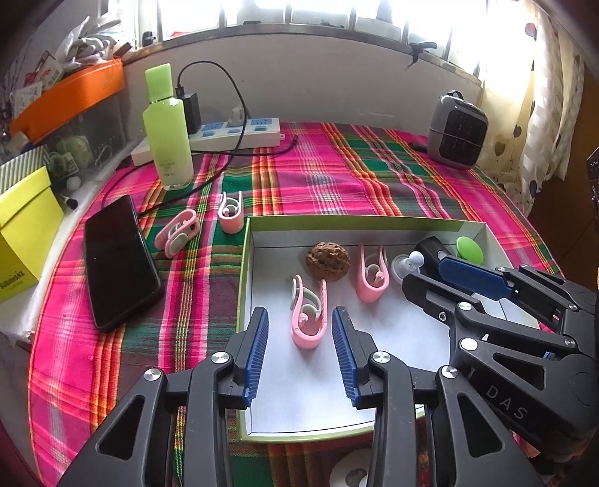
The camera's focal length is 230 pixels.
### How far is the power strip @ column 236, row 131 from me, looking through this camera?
30.8 centimetres

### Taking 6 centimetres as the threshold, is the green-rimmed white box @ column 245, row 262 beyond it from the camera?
Yes

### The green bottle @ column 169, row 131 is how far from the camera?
19.4 centimetres

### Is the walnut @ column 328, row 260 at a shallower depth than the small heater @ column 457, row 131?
Yes

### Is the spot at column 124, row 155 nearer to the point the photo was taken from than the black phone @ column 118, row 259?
No

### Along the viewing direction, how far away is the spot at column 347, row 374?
7.9 centimetres

